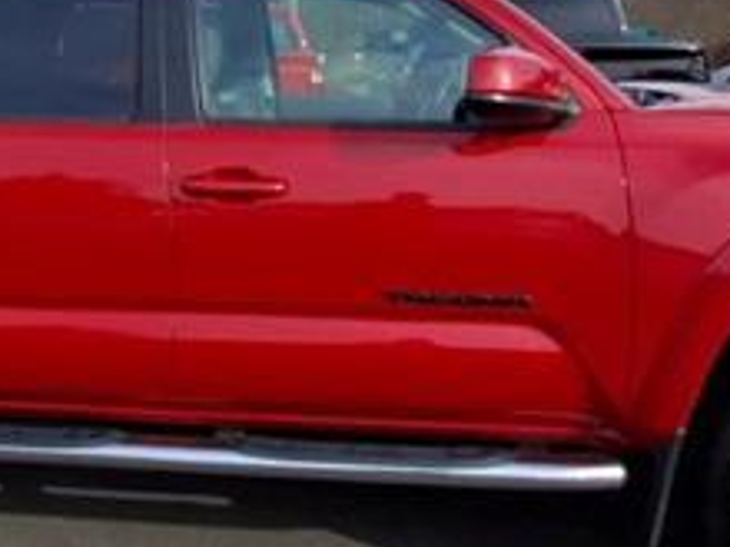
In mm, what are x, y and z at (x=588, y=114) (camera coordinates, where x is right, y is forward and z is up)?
(585, 3784, 419)

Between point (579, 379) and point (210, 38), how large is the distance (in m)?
1.40

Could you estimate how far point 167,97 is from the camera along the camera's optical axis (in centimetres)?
394

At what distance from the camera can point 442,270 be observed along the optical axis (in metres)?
3.79

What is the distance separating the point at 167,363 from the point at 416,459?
29.5 inches

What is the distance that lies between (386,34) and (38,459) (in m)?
1.57

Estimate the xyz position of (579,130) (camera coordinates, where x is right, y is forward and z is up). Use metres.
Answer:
(0.56, 3.77, 0.37)

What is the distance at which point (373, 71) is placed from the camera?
3919 millimetres

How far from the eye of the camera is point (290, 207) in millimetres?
3818

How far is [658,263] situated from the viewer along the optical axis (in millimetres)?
3726

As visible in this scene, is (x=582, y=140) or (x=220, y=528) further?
(x=220, y=528)

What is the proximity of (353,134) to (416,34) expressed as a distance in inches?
13.9

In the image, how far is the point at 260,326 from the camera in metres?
3.92

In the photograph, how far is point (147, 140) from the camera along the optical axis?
391 centimetres

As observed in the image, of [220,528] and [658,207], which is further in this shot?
[220,528]

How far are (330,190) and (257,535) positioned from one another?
1302 millimetres

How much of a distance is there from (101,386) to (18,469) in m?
1.18

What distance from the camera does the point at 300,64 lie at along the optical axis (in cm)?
394

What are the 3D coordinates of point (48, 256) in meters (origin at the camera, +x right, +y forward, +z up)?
(-0.90, 3.96, 0.05)

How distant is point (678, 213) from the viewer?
3.70m

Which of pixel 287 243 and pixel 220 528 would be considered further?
pixel 220 528
